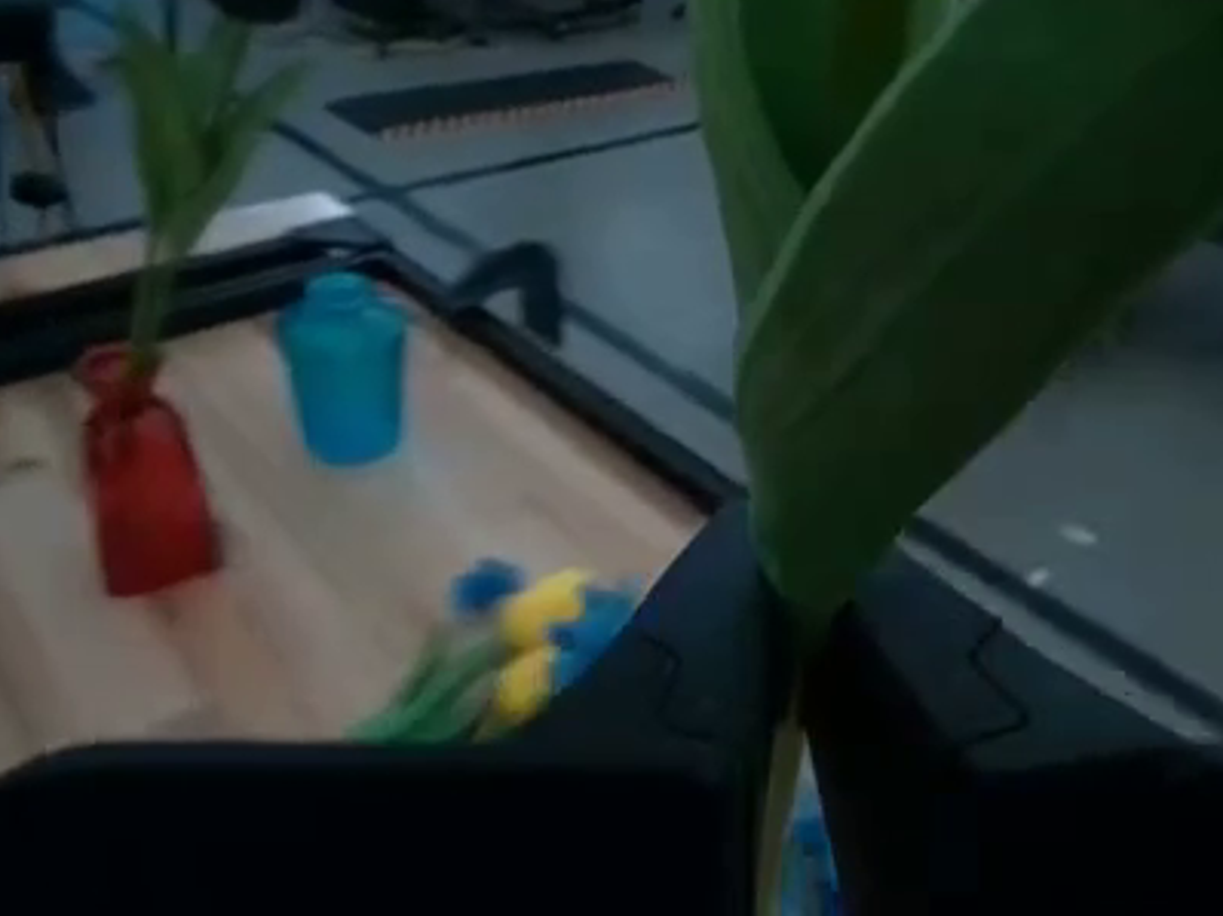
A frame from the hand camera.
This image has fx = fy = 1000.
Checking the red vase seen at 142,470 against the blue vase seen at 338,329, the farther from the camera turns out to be the blue vase.
